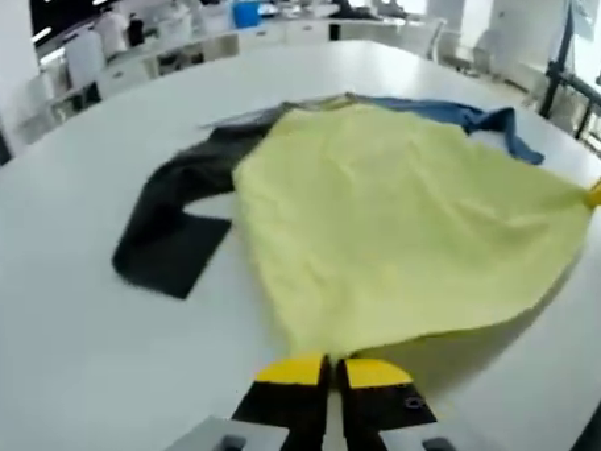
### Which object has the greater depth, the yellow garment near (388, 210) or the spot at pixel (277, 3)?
the spot at pixel (277, 3)

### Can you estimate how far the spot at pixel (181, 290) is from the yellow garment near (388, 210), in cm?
about 18.2 cm

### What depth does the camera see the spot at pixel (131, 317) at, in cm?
about 18.8 cm

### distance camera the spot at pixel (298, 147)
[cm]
about 32.4 cm

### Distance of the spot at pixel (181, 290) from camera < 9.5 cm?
nope

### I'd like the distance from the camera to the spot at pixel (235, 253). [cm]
about 22.7 cm

